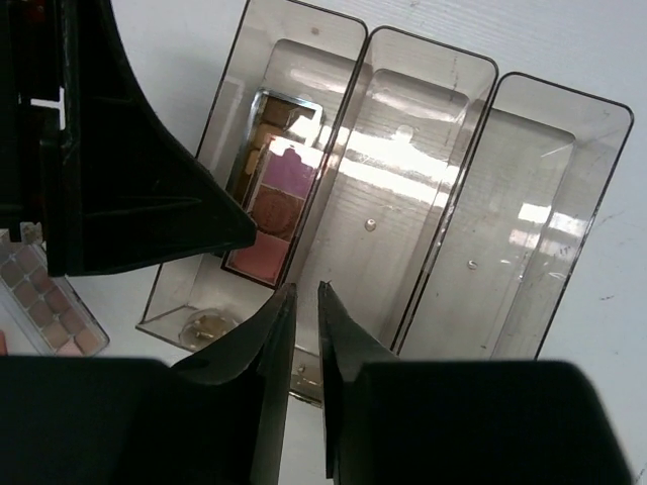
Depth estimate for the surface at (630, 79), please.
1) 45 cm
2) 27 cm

2)

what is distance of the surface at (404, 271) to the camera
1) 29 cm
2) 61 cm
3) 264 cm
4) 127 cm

1)

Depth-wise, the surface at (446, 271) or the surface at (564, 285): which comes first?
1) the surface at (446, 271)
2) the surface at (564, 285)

2)

